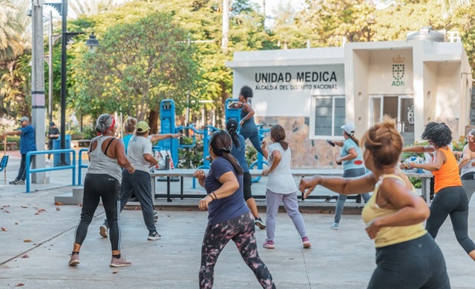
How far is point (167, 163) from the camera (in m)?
13.477
